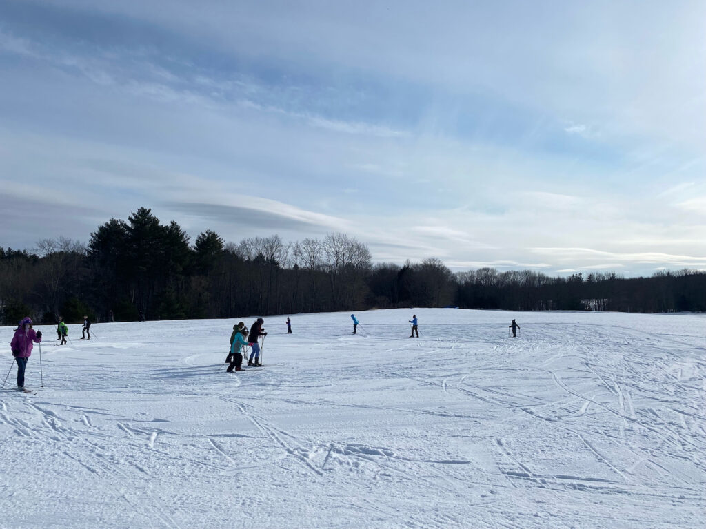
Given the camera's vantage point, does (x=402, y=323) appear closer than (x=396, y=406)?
No

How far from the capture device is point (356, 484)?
529 cm

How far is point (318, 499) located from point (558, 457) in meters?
3.52

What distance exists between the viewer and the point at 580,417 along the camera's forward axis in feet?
28.1

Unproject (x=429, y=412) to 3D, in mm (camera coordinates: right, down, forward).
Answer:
(1480, 2872, 8820)

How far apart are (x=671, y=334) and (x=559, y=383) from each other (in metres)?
20.9

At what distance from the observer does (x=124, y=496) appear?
4879mm

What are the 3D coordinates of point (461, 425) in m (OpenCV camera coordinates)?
(1.89, 2.80, 7.89)

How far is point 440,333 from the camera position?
97.6 feet

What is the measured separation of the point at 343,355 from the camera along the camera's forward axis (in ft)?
60.8

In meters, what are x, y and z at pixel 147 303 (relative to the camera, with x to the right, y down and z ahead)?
(-25.43, 4.83, 56.31)

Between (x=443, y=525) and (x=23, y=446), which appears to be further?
(x=23, y=446)

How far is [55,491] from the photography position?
4980 millimetres

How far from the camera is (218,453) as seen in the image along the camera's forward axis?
6293mm

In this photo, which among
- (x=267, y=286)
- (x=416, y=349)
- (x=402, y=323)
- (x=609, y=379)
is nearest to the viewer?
(x=609, y=379)

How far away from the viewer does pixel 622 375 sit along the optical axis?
44.9ft

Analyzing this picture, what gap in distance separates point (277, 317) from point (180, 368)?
30.5m

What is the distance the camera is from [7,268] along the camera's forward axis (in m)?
57.1

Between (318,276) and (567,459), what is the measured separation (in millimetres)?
67842

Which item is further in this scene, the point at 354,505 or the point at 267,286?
the point at 267,286

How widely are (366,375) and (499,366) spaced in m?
5.05

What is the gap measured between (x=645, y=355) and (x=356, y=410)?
15751 millimetres

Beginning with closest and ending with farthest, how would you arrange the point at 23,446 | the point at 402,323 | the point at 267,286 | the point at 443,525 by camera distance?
the point at 443,525 < the point at 23,446 < the point at 402,323 < the point at 267,286
